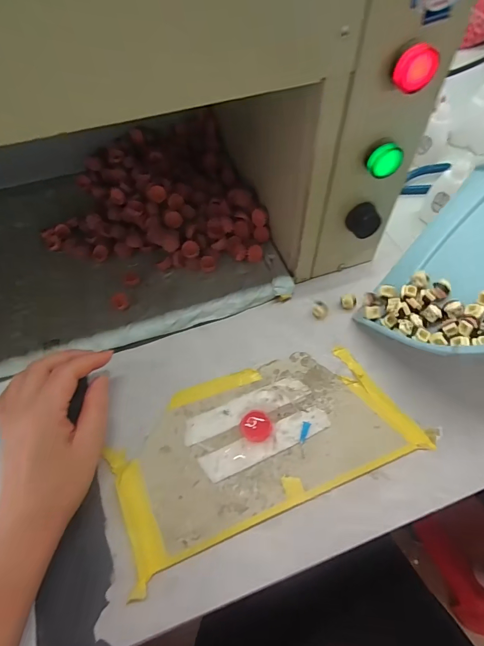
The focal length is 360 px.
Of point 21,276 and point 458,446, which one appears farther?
point 21,276

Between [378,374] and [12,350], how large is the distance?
0.358 meters

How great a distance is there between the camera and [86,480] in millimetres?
272

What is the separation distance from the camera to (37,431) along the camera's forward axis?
25.4 centimetres

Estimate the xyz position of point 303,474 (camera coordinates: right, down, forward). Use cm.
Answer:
(5.1, 12.5, 30.2)

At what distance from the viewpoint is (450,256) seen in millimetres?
379

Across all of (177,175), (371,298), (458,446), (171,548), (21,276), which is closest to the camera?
(171,548)

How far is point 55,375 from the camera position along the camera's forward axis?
279mm

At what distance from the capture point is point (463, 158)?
0.532 meters

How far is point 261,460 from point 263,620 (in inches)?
9.63

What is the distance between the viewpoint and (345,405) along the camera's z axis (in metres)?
0.334

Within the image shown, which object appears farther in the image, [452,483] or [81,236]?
[81,236]

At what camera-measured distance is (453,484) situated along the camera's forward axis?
29.5 cm

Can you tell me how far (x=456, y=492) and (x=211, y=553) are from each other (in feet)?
0.653

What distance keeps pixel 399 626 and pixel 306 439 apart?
0.861 feet

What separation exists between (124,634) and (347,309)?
33.3cm

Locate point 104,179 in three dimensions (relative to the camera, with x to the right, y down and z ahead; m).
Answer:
(-0.185, -0.193, 0.491)

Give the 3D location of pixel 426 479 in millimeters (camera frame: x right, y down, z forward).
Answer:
(151, 128, 298)

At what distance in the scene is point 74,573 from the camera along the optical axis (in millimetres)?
264

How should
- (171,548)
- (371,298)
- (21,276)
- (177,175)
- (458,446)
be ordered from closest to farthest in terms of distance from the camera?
(171,548)
(458,446)
(371,298)
(21,276)
(177,175)

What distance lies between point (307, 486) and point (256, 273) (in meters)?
0.220

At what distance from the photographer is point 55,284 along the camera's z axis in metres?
0.405

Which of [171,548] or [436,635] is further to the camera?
[436,635]
